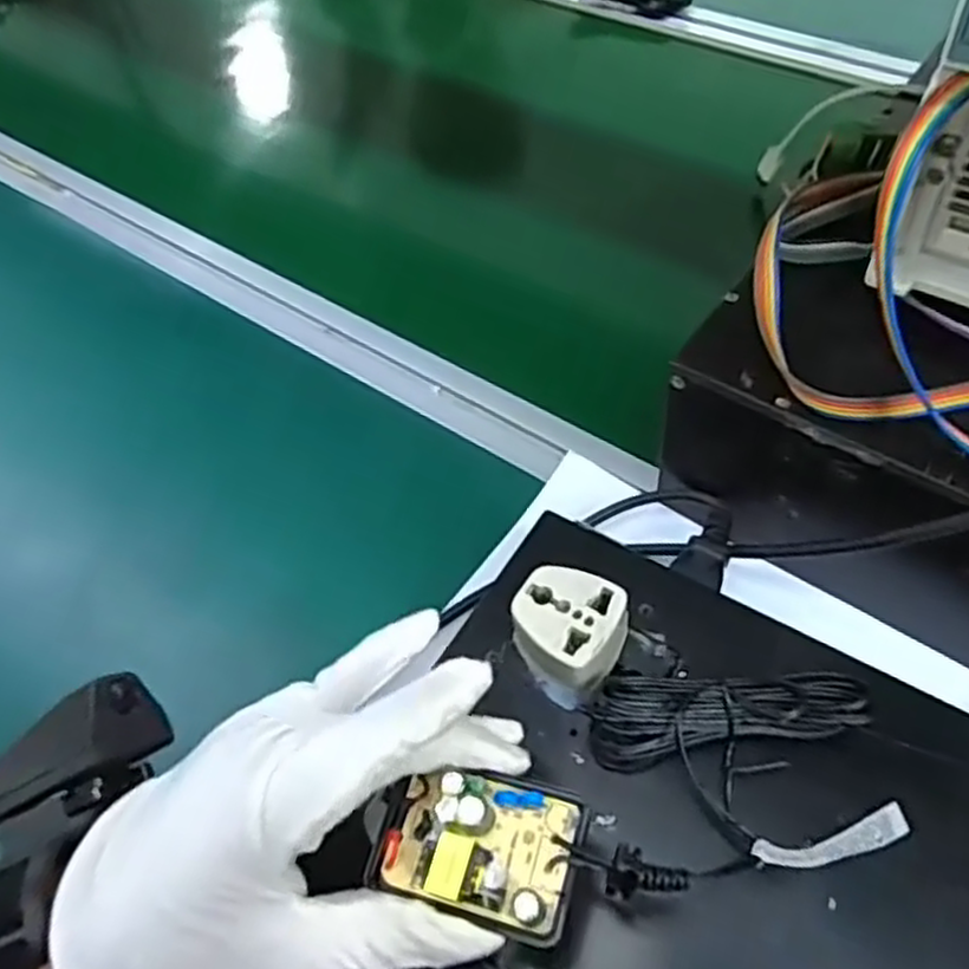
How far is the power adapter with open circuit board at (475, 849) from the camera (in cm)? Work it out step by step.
Opposite edges: (374, 831), (574, 880)
True size ≈ 5.8 cm
Size in the image = sqrt((574 - 374)^2 + (880 - 831)^2) = 206 px
Focal length ≈ 840 px
Distance from the camera = focal length * true size / size in the image = 840 * 5.8 / 206 = 23.7 cm
